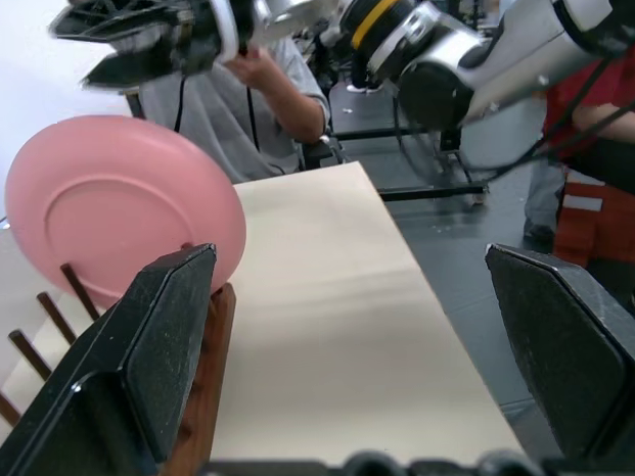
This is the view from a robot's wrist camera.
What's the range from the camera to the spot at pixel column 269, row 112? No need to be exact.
Approx. 91 centimetres.

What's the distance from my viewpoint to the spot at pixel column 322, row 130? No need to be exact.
Approx. 94 centimetres.

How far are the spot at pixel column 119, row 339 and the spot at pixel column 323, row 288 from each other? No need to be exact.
Approx. 34 centimetres.

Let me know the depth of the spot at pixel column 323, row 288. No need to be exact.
Approx. 40 centimetres.

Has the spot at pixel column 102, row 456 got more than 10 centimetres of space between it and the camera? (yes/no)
No.

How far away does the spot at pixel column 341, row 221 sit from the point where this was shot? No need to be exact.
Approx. 51 centimetres.

